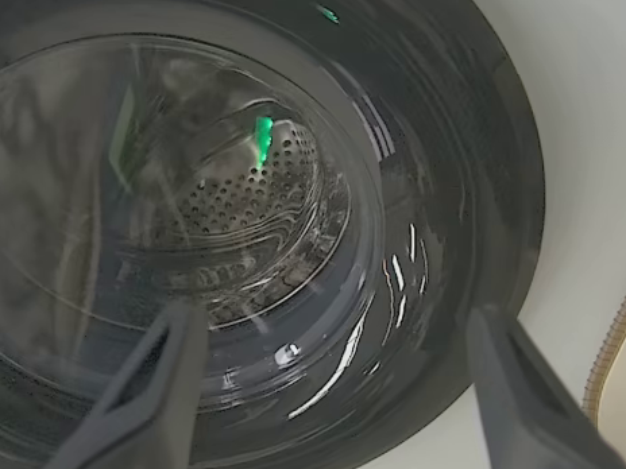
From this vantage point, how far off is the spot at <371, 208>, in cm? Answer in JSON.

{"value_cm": 41.8}

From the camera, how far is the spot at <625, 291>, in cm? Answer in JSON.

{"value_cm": 49.3}

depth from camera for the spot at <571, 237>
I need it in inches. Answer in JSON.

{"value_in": 18.0}

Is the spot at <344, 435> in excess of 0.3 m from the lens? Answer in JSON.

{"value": true}

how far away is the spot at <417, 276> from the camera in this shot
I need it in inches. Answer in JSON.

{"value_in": 16.7}

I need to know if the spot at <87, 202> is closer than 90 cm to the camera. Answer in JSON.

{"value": true}

